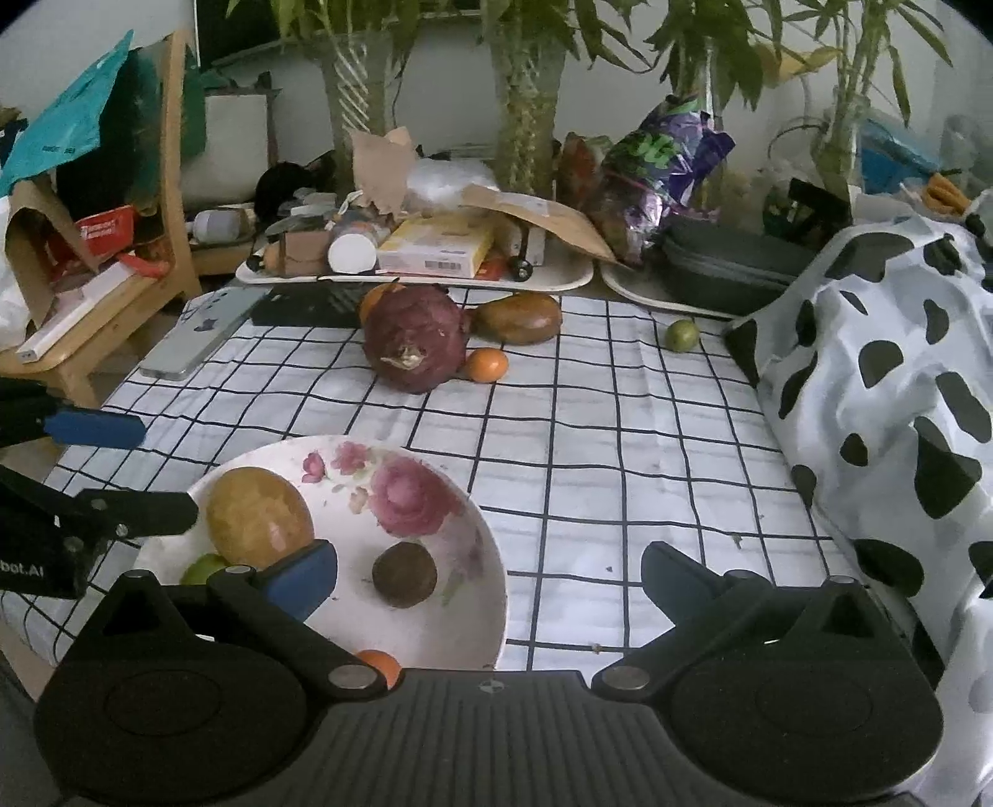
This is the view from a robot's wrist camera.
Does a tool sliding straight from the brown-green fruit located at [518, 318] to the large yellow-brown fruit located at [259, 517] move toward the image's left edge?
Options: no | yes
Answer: yes
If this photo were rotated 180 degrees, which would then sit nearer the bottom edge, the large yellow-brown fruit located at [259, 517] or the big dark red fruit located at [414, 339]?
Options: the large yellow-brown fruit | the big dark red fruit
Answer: the big dark red fruit
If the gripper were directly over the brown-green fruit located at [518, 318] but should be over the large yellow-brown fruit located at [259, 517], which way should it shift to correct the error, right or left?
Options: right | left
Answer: left
